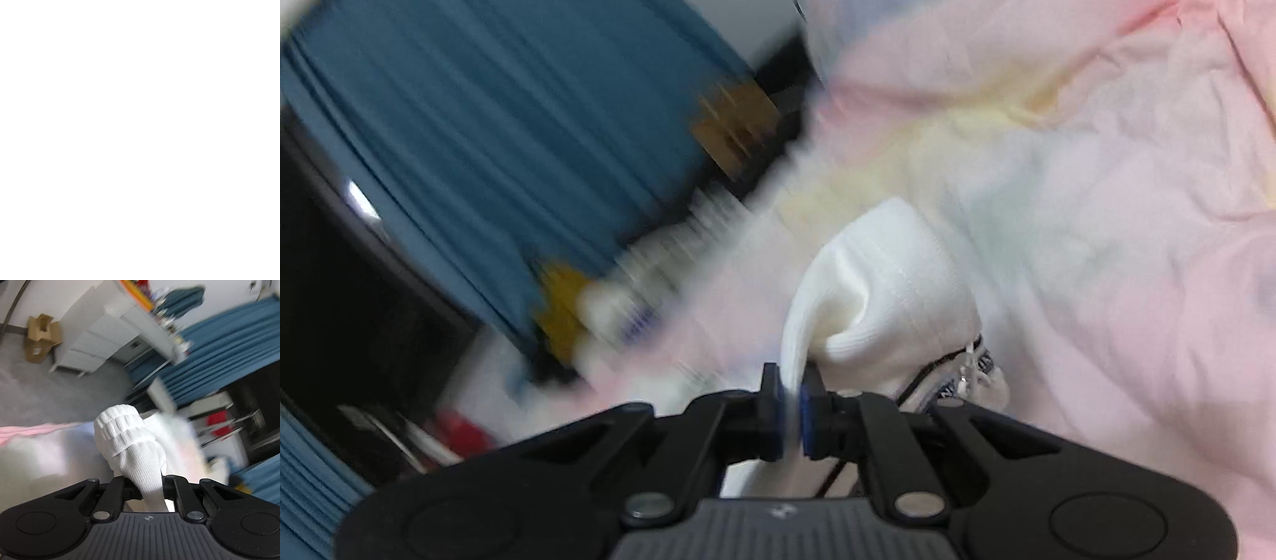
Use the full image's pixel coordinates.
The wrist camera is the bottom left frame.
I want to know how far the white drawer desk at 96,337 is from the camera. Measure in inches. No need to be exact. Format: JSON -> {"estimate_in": 40}
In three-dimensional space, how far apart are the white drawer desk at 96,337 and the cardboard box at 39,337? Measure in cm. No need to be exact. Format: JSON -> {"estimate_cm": 42}
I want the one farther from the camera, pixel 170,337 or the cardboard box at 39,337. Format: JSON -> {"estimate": "pixel 170,337"}
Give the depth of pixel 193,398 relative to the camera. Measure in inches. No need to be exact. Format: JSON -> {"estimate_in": 75}
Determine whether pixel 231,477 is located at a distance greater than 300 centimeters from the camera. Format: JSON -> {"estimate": false}
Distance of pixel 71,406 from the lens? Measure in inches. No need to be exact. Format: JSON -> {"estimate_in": 46}
